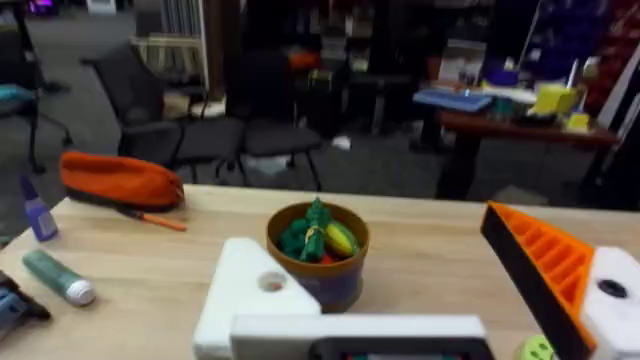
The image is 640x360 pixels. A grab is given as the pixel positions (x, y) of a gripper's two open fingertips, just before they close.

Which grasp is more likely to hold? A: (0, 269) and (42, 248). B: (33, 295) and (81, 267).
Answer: B

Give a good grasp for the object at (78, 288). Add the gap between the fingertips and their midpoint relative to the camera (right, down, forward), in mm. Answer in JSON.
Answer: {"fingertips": [[39, 291], [75, 270]], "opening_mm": 48, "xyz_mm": [-361, 134, 507]}

